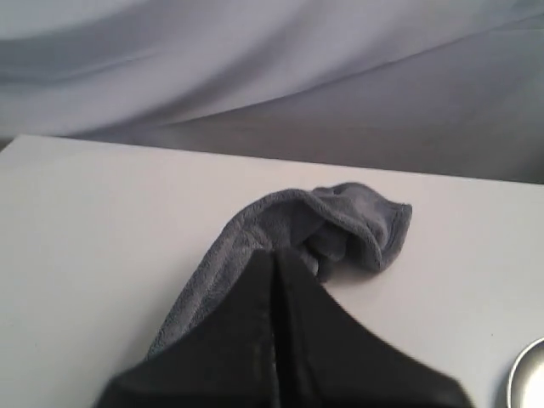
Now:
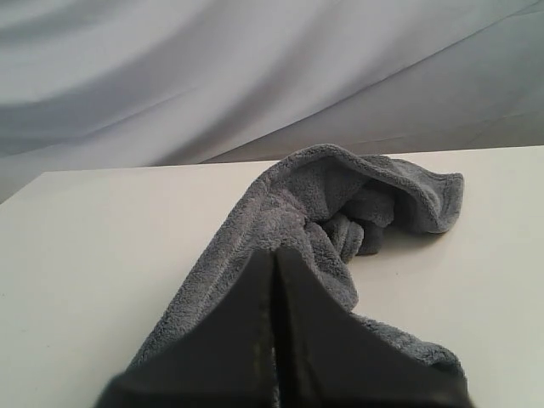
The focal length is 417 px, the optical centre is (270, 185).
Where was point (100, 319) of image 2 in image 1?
[83, 318]
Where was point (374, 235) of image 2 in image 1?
[327, 266]
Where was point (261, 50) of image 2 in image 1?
[251, 24]
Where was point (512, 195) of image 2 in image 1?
[449, 233]
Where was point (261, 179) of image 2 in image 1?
[236, 219]
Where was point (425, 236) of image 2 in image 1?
[369, 271]
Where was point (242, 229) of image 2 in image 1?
[215, 269]
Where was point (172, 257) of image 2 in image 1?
[149, 259]
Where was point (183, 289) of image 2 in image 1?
[161, 331]
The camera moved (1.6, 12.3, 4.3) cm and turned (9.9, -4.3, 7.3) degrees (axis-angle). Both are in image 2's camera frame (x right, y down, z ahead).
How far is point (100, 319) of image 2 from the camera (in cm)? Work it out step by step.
In image 1: (83, 318)
Lens distortion: small
Corrected for the turn = (83, 318) rotated by (-9.9, 4.3, -7.3) degrees = (130, 420)
Shift in y = 420 - 319 = 101 px
Pixels from centre = 420 - 185 = 235 px
Depth = (focal length · move down - pixels from centre · move ahead) / shift = (417 · 12.3 - 235 · 4.3) / 101 = (5129.1 - 1010.5) / 101 = 4118.6 / 101 = 40.8 cm
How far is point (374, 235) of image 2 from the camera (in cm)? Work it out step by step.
In image 1: (327, 266)
Lens distortion: small
Corrected for the turn = (327, 266) rotated by (-9.9, 4.3, -7.3) degrees = (378, 335)
Shift in y = 335 - 235 = 100 px
Pixels from centre = 335 - 185 = 150 px
Depth = (focal length · move down - pixels from centre · move ahead) / shift = (417 · 12.3 - 150 · 4.3) / 100 = (5129.1 - 645) / 100 = 4484.1 / 100 = 44.8 cm
